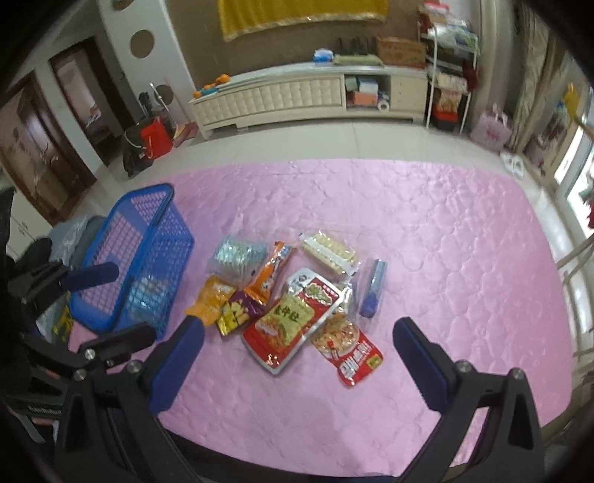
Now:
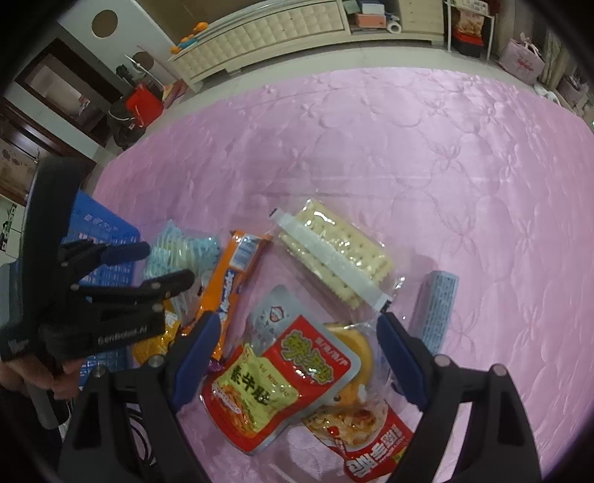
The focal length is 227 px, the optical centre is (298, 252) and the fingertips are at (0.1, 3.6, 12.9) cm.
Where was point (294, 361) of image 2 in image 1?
[312, 296]
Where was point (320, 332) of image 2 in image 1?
[325, 283]
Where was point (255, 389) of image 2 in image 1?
[290, 314]
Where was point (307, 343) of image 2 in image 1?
[319, 288]
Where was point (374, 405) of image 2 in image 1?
[352, 325]
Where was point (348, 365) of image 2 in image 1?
[338, 296]
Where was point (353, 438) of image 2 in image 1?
[342, 345]
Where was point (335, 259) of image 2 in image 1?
[332, 255]
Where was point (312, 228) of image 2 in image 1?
[320, 243]
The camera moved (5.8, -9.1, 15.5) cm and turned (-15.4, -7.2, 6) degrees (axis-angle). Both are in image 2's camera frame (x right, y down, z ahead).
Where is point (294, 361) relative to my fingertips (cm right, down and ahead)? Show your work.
Same point in image 1: (312, 296)
Lens distortion: small
With the camera's turn undone = (312, 296) rotated by (15.4, 7.2, -6) degrees = (342, 231)
Disparity in y = 231 - 361 = -130 px
Pixels from centre = 231 - 252 = -21 px
Depth = (focal length × move down - pixels from centre × move ahead) / disparity = (227 × (-9.1) - (-21) × 15.5) / (-130) = (-2065.7 - (-325.5)) / (-130) = -1740.2 / (-130) = 13.4 cm
Right of the camera ≈ -0.3 cm
Down from the camera ≈ 7.0 cm
Offset = (right, down, depth) - fingertips = (-0.3, 7.0, 13.4) - (0.1, 3.6, 12.9) = (-0.4, 3.4, 0.5) cm
Is that point where the fingertips would close? no
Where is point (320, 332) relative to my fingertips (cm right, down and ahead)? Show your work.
Same point in image 1: (325, 283)
Lens distortion: small
With the camera's turn undone = (325, 283) rotated by (15.4, 7.2, -6) degrees = (355, 217)
Disparity in y = 217 - 332 = -115 px
Pixels from centre = 217 - 252 = -35 px
Depth = (focal length × move down - pixels from centre × move ahead) / disparity = (227 × (-9.1) - (-35) × 15.5) / (-115) = (-2065.7 - (-542.5)) / (-115) = -1523.2 / (-115) = 13.2 cm
Right of the camera ≈ 1.4 cm
Down from the camera ≈ 4.9 cm
Offset = (right, down, depth) - fingertips = (1.4, 4.9, 13.2) - (0.1, 3.6, 12.9) = (1.3, 1.3, 0.3) cm
Is that point where the fingertips would close? maybe
